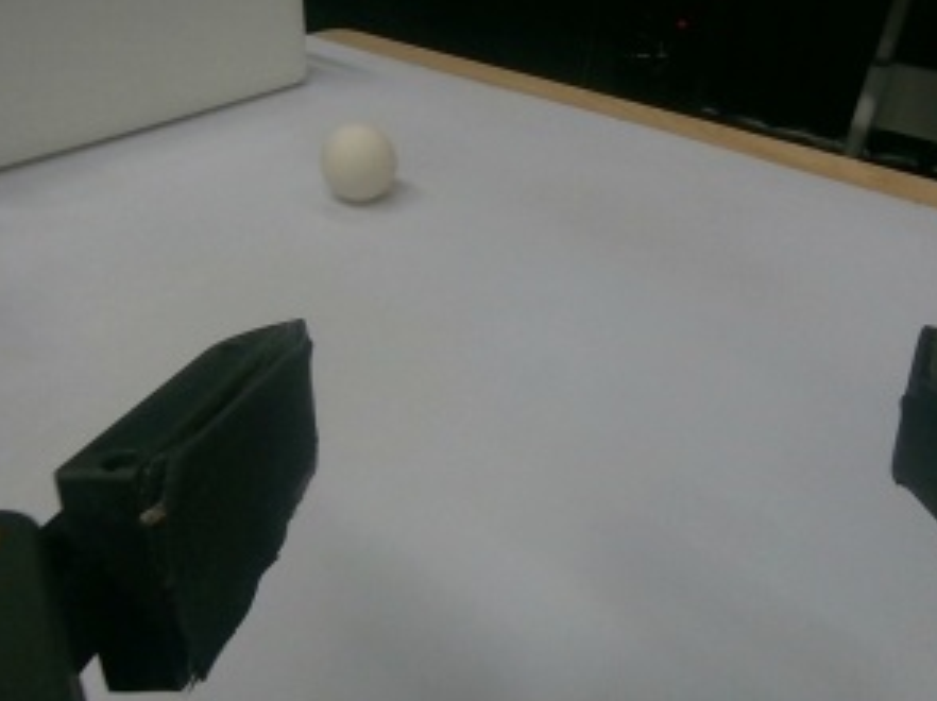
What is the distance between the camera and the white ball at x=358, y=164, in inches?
Approx. 13.8 inches.
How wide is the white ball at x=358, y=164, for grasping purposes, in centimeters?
Approx. 3.7 centimeters.
